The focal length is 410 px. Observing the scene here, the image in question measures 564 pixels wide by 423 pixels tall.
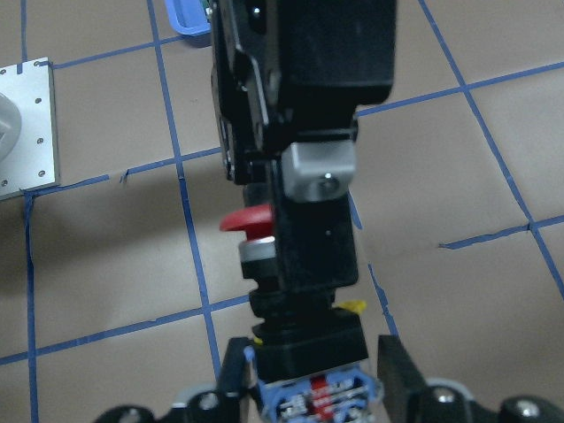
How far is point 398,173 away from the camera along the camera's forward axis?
62.4 cm

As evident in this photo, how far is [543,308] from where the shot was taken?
0.547 meters

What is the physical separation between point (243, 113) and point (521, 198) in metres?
0.575

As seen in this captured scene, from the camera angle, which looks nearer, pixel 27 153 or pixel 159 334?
pixel 159 334

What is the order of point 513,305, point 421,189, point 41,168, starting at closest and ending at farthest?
1. point 513,305
2. point 421,189
3. point 41,168

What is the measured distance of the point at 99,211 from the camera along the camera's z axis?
0.632 metres

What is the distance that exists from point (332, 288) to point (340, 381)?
29 millimetres

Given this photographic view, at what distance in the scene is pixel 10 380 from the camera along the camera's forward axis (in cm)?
55.5

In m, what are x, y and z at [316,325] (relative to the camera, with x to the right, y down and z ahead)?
(0.011, 0.038, 0.137)

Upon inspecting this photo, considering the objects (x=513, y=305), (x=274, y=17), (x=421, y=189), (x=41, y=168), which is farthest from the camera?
(x=41, y=168)

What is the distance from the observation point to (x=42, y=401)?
1.784 ft

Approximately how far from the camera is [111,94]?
70.5 centimetres

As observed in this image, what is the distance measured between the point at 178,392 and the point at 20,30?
0.712 m

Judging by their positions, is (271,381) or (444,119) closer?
(271,381)

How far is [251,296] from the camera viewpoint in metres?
0.143

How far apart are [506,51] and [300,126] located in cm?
72.4

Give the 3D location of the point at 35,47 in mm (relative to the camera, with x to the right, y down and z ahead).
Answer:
(-449, -300, 750)

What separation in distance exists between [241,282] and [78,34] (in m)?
0.558

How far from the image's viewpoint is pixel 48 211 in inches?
25.09

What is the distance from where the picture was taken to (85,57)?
0.735 metres

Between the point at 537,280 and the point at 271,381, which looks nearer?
the point at 271,381

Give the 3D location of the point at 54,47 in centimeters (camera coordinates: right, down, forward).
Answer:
(-41.3, -29.9, 74.7)

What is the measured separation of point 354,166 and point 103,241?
573mm
